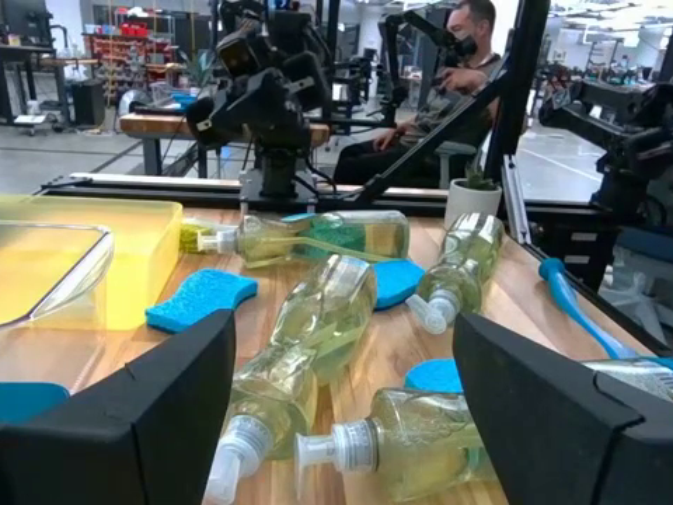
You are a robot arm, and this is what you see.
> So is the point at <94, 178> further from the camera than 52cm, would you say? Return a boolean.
true
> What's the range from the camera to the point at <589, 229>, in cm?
about 87.9cm
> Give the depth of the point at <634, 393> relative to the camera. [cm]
about 6.9cm
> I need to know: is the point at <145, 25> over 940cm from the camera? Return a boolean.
false
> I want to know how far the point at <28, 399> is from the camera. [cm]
about 24.3cm
